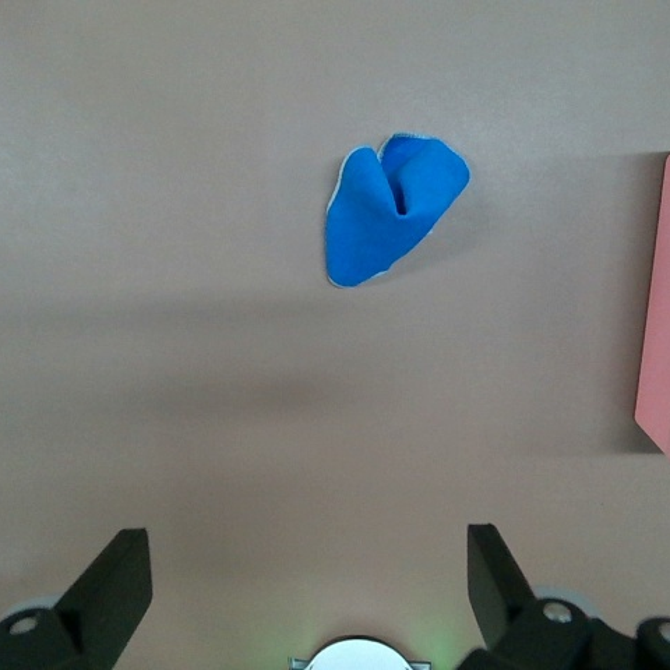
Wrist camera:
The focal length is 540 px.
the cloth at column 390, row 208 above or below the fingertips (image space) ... above
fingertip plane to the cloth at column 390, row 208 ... 13.5 inches
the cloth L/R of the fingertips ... right
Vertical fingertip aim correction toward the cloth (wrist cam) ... up
